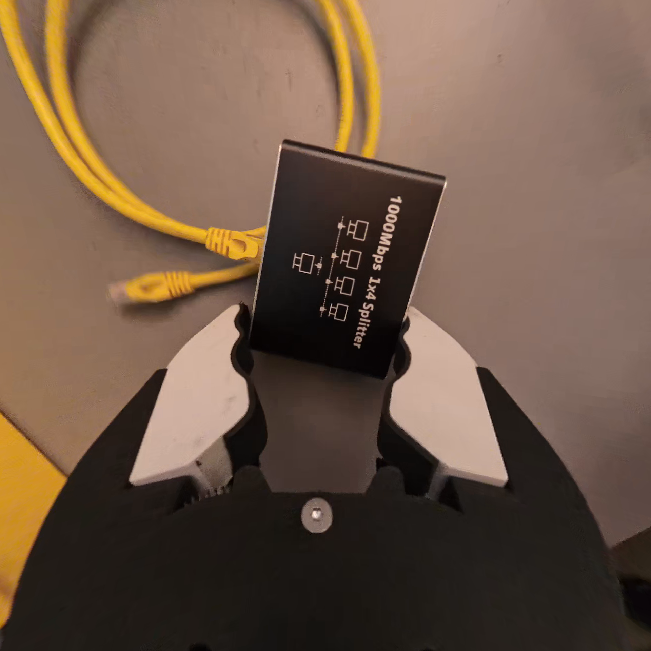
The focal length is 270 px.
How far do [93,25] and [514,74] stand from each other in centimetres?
19.3

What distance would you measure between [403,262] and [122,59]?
157 millimetres

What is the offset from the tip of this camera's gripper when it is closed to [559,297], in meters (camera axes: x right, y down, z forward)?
(0.127, -0.006, 0.004)

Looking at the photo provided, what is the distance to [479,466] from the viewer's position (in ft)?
0.201

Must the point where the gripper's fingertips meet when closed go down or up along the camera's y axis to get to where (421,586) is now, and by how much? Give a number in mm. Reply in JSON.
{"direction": "down", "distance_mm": 49}

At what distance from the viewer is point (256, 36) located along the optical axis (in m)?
0.124

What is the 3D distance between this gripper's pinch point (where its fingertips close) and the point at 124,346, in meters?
0.110

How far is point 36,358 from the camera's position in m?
0.147

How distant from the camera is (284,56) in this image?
0.125m

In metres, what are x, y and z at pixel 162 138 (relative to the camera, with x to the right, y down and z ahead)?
(-0.078, -0.089, 0.130)

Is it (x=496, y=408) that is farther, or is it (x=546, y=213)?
(x=546, y=213)

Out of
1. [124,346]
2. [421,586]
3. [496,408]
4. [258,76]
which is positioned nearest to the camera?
[421,586]

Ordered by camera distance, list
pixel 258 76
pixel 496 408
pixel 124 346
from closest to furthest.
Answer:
pixel 496 408 → pixel 258 76 → pixel 124 346

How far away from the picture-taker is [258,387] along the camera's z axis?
6.02 inches

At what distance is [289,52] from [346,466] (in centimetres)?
21.4

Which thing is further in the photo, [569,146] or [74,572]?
[569,146]

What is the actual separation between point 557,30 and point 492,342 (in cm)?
14.8

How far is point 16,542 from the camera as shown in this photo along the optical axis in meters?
0.123

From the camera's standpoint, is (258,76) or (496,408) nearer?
(496,408)

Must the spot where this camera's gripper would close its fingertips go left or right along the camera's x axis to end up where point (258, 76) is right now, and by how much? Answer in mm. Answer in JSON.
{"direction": "left", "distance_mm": 30}

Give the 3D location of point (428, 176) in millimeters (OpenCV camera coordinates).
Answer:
(36, -53, 96)

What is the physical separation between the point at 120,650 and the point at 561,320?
0.652 feet

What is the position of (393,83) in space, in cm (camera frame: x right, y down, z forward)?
(3.2, -11.4, 12.8)

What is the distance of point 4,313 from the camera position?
14.3cm

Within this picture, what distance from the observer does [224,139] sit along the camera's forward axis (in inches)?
5.16

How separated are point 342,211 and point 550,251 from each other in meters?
0.119

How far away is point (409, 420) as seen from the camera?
72 millimetres
